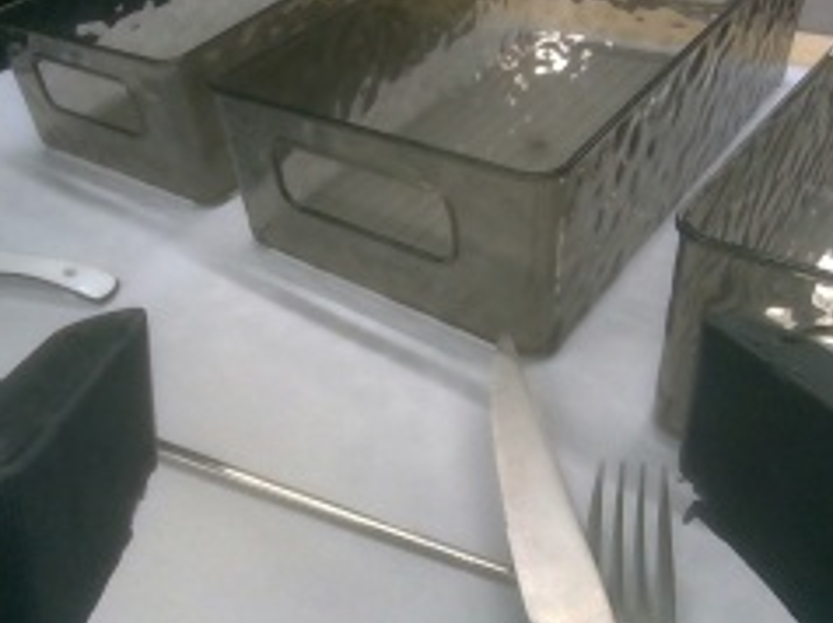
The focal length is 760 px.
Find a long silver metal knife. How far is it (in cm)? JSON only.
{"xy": [558, 579], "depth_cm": 19.4}
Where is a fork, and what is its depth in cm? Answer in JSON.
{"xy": [631, 526], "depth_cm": 21.6}
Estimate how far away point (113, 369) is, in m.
0.079
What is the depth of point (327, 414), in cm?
26.3
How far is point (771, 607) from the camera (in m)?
0.193
